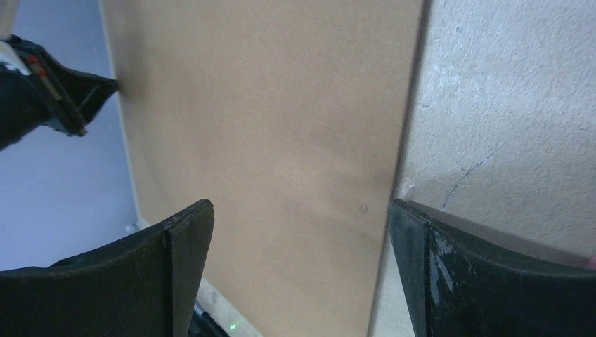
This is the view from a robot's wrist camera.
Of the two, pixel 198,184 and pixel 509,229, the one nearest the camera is pixel 509,229.
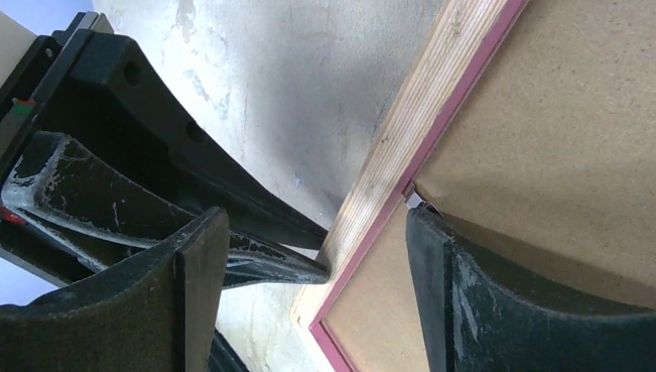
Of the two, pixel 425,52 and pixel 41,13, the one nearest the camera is pixel 425,52.
